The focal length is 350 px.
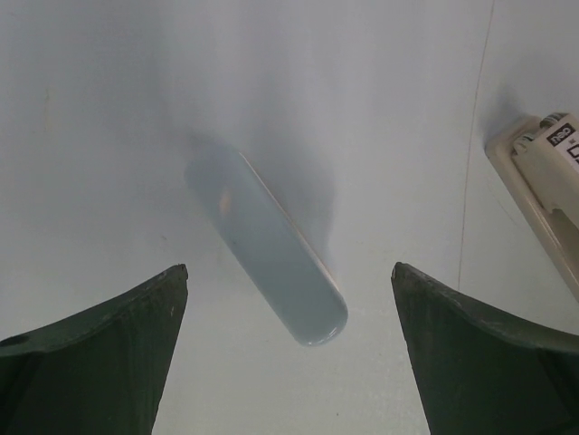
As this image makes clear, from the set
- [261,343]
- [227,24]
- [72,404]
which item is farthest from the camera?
[261,343]

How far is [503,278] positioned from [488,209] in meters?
0.043

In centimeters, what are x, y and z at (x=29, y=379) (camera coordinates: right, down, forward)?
(-4.6, 2.8, 6.2)

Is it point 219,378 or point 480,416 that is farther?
point 219,378

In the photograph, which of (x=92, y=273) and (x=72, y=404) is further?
(x=92, y=273)

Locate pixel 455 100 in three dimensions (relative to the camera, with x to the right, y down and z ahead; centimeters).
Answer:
(8.9, -6.6, 19.3)

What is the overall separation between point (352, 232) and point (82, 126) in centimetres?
15.8

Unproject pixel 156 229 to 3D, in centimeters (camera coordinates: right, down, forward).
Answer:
(-7.6, 0.5, 19.7)

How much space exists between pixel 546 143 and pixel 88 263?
248 mm

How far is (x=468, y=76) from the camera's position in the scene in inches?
7.51

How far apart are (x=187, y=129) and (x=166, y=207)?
45 mm

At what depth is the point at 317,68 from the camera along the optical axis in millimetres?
187

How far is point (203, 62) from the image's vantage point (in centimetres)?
18.5

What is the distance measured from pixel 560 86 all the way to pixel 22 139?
0.966ft

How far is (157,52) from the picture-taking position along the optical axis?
18.3cm

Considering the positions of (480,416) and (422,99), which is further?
(422,99)

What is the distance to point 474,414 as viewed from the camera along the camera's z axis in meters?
0.084

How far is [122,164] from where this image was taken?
19.1cm

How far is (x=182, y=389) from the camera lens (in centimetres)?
21.2

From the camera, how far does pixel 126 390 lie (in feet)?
0.309

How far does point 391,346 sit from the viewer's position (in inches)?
8.36

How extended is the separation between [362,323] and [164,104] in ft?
0.544

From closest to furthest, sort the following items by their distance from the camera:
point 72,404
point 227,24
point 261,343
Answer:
point 72,404 → point 227,24 → point 261,343
